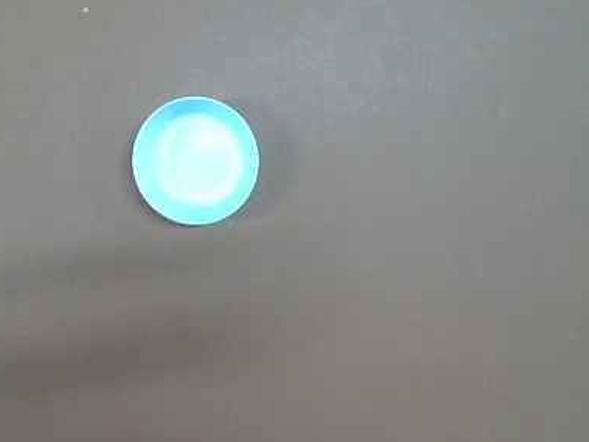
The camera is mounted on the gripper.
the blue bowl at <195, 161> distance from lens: 60.0 cm
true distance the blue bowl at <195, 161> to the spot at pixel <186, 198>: 3.8 cm
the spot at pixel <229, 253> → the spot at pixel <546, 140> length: 34.2 cm
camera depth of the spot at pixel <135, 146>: 57.3 cm
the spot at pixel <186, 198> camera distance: 60.0 cm
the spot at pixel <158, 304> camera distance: 61.9 cm
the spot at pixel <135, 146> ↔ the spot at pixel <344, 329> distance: 28.9 cm
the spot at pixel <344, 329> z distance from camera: 64.1 cm
